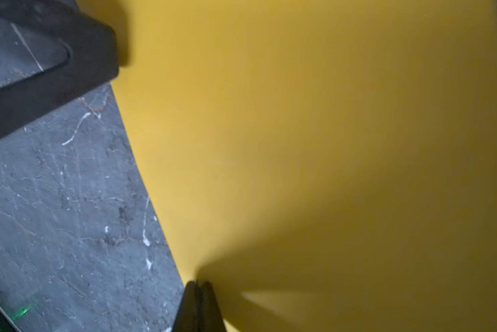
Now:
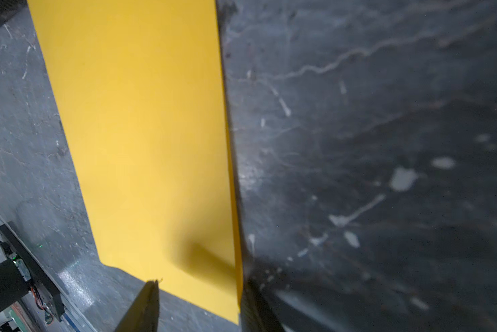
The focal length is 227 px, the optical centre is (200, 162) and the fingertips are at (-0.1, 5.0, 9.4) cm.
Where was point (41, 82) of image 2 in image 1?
[99, 157]
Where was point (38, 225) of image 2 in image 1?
[37, 301]
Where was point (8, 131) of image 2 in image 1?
[15, 193]
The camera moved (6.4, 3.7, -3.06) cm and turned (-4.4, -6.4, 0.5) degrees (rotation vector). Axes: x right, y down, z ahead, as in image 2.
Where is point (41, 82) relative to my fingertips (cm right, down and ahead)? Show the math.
Same point in image 1: (99, 157)
Lens distortion: small
With the camera's turn undone = (99, 157) rotated by (4.4, 6.4, -0.5) degrees = (128, 141)
Shift in x = 128 - 41 = 87 px
Pixels from centre = 128 - 200 = -72 px
Depth = (focal length × move right - pixels from centre × move ahead) / shift = (227 × 6.4 - (-72) × (-3.06)) / 87 = (1452.8 - 220.32) / 87 = 1232.48 / 87 = 14.2 cm
Right of the camera ≈ -10.0 cm
Down from the camera ≈ -4.7 cm
Offset = (right, down, depth) - fingertips = (-10.0, -4.7, 14.2) - (-0.1, 5.0, 9.4) = (-9.9, -9.7, 4.8) cm
Would the fingertips close on that exact spot? no
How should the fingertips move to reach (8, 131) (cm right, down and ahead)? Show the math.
Same point in image 1: (15, 193)
Lens distortion: small
With the camera's turn undone = (15, 193) rotated by (4.4, 6.4, -0.5) degrees = (55, 175)
Shift in x = 55 - 8 = 47 px
Pixels from centre = 55 - 200 = -145 px
Depth = (focal length × move right - pixels from centre × move ahead) / shift = (227 × 6.4 - (-145) × (-3.06)) / 47 = (1452.8 - 443.7) / 47 = 1009.1 / 47 = 21.5 cm
Right of the camera = (x - centre x) × depth / focal length = (8 - 200) × 21.5 / 227 = -18.2 cm
Down from the camera = (y - centre y) × depth / focal length = (131 - 162) × 21.5 / 227 = -2.9 cm
Offset = (right, down, depth) - fingertips = (-18.2, -2.9, 21.5) - (-0.1, 5.0, 9.4) = (-18.1, -7.9, 12.1) cm
Would the fingertips close on that exact spot? no
